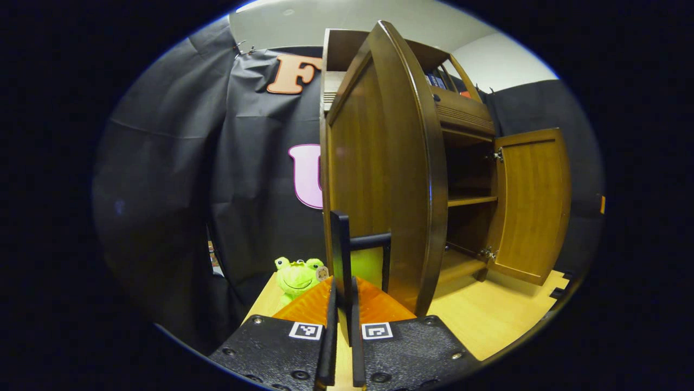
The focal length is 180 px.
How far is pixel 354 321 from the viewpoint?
7.5 cm

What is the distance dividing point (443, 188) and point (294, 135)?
0.649m

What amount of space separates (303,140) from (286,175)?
0.168 meters

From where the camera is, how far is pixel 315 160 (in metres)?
0.639

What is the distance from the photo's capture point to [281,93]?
577 mm

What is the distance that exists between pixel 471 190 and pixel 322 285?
25.50 inches

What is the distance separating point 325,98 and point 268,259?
66.7 cm

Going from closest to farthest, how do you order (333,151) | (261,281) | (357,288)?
(357,288), (333,151), (261,281)

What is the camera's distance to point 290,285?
37.4 cm

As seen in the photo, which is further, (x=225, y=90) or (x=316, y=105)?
(x=316, y=105)

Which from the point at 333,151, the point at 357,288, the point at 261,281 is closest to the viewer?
the point at 357,288

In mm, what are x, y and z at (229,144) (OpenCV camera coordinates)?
(-400, -212, 465)

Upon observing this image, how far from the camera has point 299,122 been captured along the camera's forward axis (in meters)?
0.623

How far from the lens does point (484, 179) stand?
1.484 feet

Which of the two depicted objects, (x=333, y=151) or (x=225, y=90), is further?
(x=225, y=90)

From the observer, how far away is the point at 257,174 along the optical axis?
0.565 m

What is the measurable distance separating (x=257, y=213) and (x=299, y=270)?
31.3 cm

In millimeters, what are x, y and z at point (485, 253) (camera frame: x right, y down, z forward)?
(514, 227, 456)

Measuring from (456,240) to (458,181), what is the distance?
0.310 m

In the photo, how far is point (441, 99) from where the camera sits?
337mm

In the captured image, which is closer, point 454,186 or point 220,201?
point 220,201

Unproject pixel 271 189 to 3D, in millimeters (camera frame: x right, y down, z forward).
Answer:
(-282, -40, 613)

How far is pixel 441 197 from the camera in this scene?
105 millimetres
